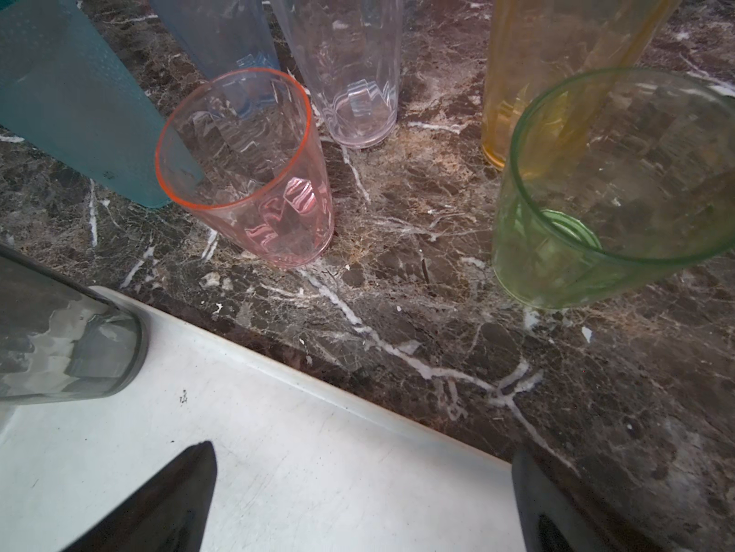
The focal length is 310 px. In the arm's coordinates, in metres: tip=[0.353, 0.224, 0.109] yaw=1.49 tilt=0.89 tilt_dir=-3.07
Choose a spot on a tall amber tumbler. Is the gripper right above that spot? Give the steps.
Tall amber tumbler: pixel (553, 39)
Going straight down, the gripper lands at: (387, 446)
Error right in the image ≈ 0.090 m
Error up in the image ≈ 0.156 m
Image right, in the arm's axes = (cos(yaw), sin(yaw)) = (cos(1.49), sin(1.49)) = (0.081, 0.997)
Image up, in the arm's axes = (-sin(yaw), cos(yaw)) = (-0.997, 0.081)
Move = error right · image right + error up · image up = 0.090 · (0.081, 0.997) + 0.156 · (-0.997, 0.081) = (-0.148, 0.102) m
New position = tip + move = (0.353, 0.224) + (-0.148, 0.102) = (0.205, 0.326) m
Length of the move = √((-0.148)² + 0.102²) = 0.180 m
Lined up (within 0.02 m)? 0.180 ≥ 0.02, so no
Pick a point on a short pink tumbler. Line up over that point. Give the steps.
Short pink tumbler: pixel (238, 158)
Going straight down, the gripper lands at: (387, 446)
Error right in the image ≈ -0.086 m
Error up in the image ≈ 0.162 m
Image right, in the arm's axes = (cos(yaw), sin(yaw)) = (cos(1.49), sin(1.49)) = (0.081, 0.997)
Image up, in the arm's axes = (-sin(yaw), cos(yaw)) = (-0.997, 0.081)
Move = error right · image right + error up · image up = -0.086 · (0.081, 0.997) + 0.162 · (-0.997, 0.081) = (-0.168, -0.073) m
New position = tip + move = (0.353, 0.224) + (-0.168, -0.073) = (0.185, 0.151) m
Length of the move = √((-0.168)² + (-0.073)²) = 0.183 m
Lined up already (within 0.02 m)? 0.183 ≥ 0.02, so no
